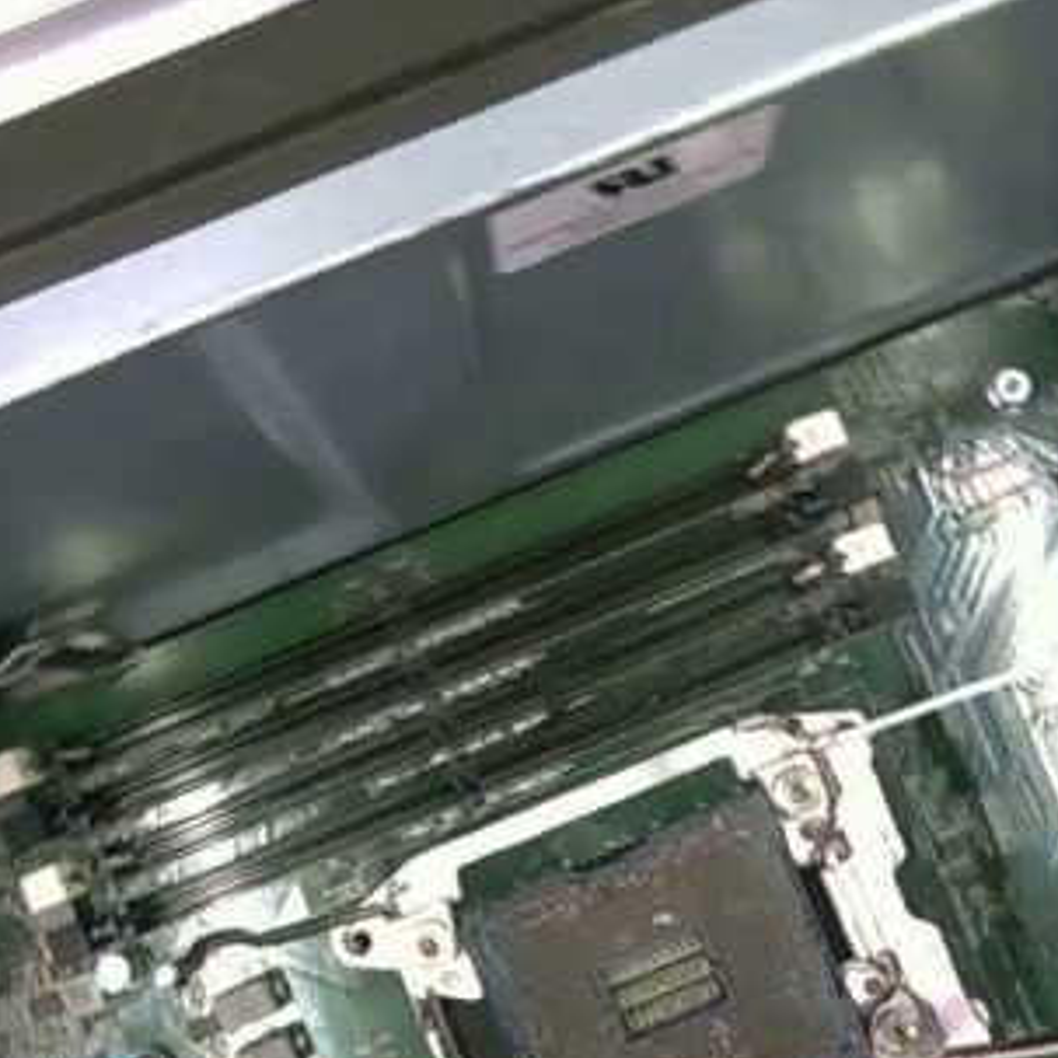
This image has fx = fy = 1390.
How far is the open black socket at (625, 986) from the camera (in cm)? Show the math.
True size ≈ 7.0 cm
Endpoints: (462, 1051), (826, 908)
Size in the image = √((826 − 462)² + (1051 − 908)²) = 391 px
Distance from the camera = focal length × true size / size in the image = 1390 × 7.0 / 391 = 24.9 cm
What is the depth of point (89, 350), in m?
0.10
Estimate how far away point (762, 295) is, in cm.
19.8
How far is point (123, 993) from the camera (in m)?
0.24
